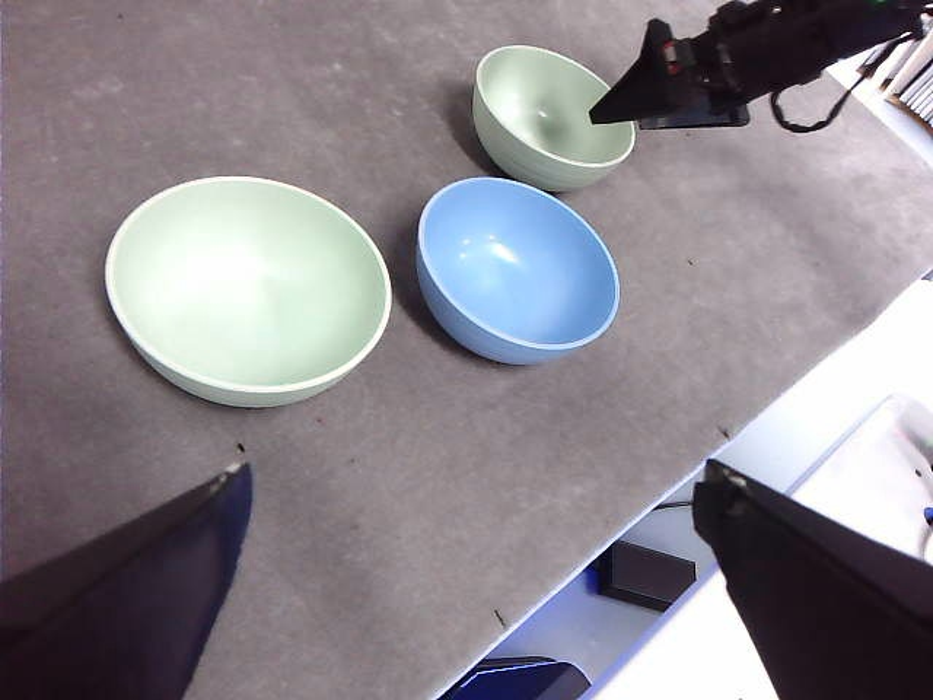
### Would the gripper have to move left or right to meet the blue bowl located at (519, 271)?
Right.

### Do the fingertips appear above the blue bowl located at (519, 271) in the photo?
No.

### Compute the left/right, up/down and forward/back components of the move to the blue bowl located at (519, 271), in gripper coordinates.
Right: 31 mm, down: 43 mm and forward: 355 mm.

